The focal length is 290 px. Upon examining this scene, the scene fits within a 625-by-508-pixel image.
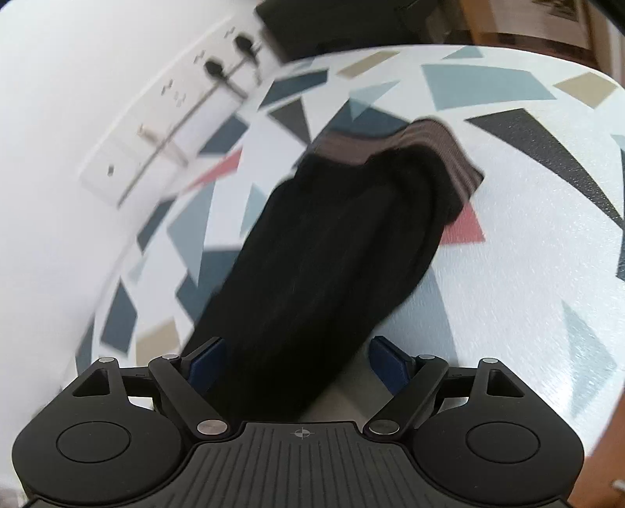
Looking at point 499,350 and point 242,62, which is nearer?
point 499,350

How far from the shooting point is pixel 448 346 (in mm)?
137

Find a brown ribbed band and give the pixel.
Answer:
[429, 145]

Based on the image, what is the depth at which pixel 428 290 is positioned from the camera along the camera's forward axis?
6.16 inches

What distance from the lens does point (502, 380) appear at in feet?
0.232

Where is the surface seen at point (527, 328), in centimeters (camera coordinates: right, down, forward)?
(11.9, 3.1, 11.4)

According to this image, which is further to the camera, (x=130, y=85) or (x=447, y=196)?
(x=130, y=85)

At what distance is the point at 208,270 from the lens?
0.287 metres

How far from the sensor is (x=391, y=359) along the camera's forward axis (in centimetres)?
10.7

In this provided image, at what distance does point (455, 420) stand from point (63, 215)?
1.793 ft

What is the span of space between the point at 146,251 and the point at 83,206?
0.496 ft

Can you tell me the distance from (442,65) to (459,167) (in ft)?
0.644

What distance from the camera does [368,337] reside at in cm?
14.5

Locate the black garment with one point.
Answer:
(332, 250)

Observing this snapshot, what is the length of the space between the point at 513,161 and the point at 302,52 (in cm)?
47.6

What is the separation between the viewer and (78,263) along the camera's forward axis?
41.0 centimetres

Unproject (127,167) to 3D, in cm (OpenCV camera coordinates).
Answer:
(-29.1, -17.3, 41.5)

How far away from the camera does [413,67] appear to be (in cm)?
26.6
